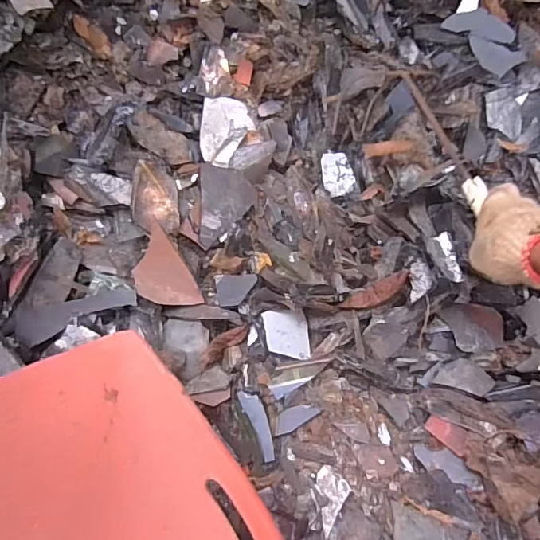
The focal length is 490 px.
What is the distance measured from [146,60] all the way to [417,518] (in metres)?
0.64

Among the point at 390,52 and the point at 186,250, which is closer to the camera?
the point at 186,250

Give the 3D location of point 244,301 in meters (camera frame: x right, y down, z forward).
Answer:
(-0.033, 0.040, 0.619)

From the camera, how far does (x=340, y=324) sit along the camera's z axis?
0.60 metres

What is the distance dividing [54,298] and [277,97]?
1.332 ft

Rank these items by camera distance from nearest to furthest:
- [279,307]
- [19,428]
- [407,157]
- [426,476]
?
[19,428] → [426,476] → [279,307] → [407,157]

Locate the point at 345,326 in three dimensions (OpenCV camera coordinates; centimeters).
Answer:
(9.2, 6.9, 59.5)

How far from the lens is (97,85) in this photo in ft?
2.04

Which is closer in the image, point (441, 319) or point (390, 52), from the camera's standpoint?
point (441, 319)

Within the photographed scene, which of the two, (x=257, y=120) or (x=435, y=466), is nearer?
(x=435, y=466)

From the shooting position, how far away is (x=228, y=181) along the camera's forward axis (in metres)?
0.64

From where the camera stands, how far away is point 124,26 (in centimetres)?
60.8

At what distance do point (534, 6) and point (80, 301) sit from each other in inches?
29.47

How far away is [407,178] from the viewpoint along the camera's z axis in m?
0.64

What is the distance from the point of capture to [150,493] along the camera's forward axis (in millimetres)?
462

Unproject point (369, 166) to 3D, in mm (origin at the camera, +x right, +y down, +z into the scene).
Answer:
(142, -147, 694)

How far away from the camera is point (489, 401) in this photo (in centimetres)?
57.3

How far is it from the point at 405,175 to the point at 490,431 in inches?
12.94

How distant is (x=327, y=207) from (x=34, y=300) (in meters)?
0.40

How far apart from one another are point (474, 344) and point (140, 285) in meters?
0.42

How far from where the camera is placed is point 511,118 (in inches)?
28.02

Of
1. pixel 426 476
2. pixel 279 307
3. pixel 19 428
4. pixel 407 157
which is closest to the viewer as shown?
pixel 19 428

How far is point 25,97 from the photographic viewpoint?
589mm
